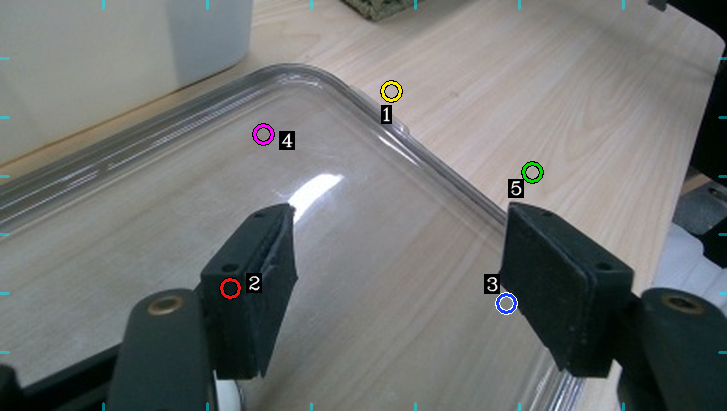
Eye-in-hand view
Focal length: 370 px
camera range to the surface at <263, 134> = 179 mm
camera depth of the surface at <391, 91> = 224 mm
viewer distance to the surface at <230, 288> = 67 mm
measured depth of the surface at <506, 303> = 163 mm
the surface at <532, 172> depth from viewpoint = 217 mm
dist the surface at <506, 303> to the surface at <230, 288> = 133 mm
